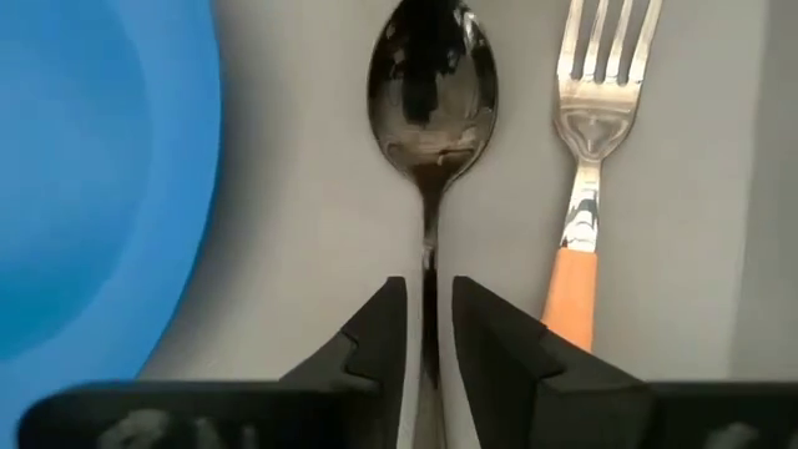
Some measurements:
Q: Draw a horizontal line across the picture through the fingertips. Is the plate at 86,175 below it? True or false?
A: False
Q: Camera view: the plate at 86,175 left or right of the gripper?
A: left
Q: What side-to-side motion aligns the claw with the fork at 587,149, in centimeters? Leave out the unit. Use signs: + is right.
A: 4.4
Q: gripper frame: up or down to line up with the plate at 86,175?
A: up
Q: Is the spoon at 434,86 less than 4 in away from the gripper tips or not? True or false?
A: True
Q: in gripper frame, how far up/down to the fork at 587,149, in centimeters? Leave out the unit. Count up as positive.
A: 3.6
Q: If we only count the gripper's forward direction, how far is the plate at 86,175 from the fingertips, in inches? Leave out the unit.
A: 1.6
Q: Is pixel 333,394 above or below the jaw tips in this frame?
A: Below
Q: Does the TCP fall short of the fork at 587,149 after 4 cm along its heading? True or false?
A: False
